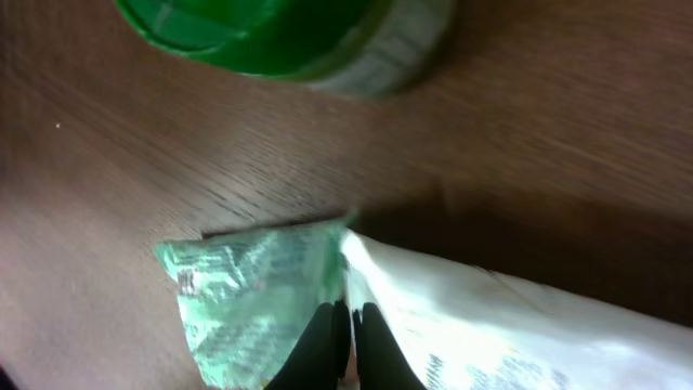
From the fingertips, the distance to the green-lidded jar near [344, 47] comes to 7.0 cm.
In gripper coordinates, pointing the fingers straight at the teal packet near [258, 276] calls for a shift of 4.0 cm left and 3.1 cm down.
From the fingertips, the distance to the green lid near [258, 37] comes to 7.2 cm.
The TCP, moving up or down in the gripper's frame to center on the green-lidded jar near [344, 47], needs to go 6.8 cm up.
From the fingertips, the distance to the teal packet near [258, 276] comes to 7.8 cm.
